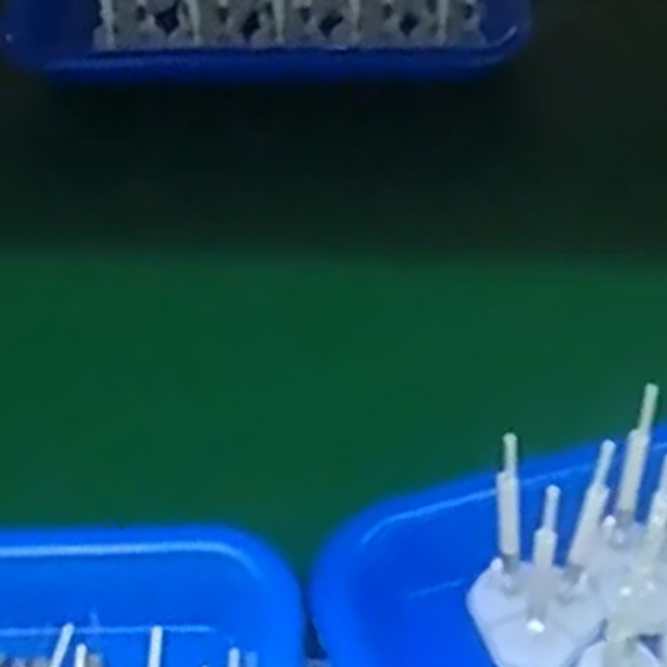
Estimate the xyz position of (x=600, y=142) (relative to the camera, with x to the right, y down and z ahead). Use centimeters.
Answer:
(17.1, -12.3, 79.9)

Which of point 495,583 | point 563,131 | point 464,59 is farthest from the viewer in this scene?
point 563,131

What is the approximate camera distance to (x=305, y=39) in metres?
0.588

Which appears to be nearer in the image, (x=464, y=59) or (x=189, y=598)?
(x=189, y=598)

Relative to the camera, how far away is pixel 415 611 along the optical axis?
38.0 cm

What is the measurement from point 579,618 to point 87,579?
0.146 metres

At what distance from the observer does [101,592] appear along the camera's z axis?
38.3 centimetres

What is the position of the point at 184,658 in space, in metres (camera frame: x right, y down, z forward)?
(-0.044, 0.095, 0.374)

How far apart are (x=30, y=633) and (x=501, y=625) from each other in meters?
0.140

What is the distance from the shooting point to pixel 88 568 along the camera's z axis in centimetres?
38.1

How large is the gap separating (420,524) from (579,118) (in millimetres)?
461

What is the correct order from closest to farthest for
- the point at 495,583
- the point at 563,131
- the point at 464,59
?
the point at 495,583 < the point at 464,59 < the point at 563,131

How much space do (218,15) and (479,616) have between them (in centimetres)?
33.1

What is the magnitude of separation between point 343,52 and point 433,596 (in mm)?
283

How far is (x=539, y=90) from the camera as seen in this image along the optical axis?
764 millimetres

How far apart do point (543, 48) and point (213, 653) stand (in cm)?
47.2

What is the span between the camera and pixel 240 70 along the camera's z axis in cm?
57.8

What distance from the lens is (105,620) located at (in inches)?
15.04

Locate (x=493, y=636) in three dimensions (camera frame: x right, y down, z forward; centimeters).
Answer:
(4.6, 8.7, 36.8)

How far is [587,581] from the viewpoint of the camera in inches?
14.42

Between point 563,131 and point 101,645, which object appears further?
point 563,131

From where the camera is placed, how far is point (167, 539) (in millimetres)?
377
